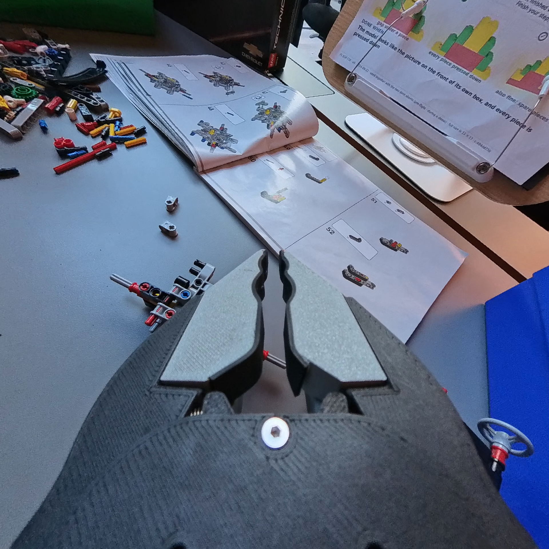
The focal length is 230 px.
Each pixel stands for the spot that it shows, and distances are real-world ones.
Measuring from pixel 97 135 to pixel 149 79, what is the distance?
5.33 inches

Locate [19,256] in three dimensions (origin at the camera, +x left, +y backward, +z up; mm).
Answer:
(185, -167, 13)

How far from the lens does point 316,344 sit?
75 millimetres

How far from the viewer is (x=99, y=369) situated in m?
0.14

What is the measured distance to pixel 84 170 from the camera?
0.22 metres

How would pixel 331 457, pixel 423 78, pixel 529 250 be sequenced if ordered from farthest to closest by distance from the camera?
pixel 529 250, pixel 423 78, pixel 331 457

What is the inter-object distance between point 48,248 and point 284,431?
0.22m

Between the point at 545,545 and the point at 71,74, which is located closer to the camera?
the point at 545,545

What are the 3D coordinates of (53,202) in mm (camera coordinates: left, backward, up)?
(187, -195, 61)

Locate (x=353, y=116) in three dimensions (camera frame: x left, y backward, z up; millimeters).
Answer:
(-141, -412, 282)

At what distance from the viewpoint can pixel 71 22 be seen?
0.34 metres

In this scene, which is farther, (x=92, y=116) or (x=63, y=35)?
(x=63, y=35)

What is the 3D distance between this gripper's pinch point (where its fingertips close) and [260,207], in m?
0.11

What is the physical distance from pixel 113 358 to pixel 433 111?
0.40m

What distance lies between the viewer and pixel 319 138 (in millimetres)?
351

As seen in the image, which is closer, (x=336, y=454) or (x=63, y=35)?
(x=336, y=454)

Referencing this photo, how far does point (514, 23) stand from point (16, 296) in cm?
49.6

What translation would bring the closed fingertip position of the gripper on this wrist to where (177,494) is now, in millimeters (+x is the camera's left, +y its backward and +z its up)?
(17, 111, -53)

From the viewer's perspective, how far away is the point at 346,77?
31.0 centimetres

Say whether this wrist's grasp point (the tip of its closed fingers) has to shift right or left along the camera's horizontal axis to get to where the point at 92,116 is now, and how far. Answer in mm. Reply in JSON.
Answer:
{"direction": "left", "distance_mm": 199}

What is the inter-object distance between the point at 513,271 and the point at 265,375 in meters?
0.35

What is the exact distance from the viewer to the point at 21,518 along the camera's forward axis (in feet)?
0.35

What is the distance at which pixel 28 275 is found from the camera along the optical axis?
0.16 metres

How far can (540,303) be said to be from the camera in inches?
7.52

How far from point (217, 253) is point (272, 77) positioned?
0.42m

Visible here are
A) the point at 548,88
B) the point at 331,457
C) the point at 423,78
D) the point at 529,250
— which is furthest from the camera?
the point at 529,250

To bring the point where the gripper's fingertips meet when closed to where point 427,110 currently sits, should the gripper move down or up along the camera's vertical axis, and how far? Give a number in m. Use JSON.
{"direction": "up", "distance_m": 0.180}
